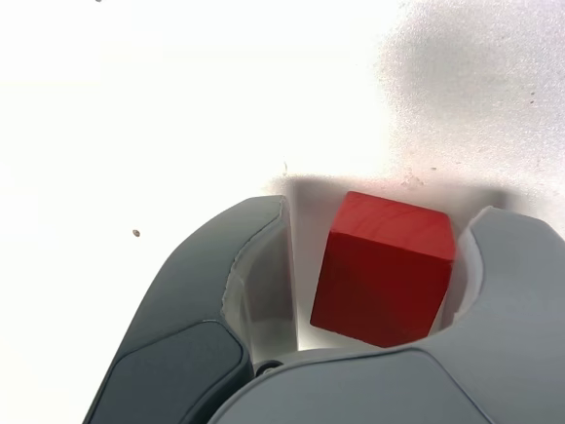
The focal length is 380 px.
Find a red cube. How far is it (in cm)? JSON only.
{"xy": [385, 268], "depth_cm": 11.6}
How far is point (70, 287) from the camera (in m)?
0.233
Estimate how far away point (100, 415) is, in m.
0.062
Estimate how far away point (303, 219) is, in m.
0.164
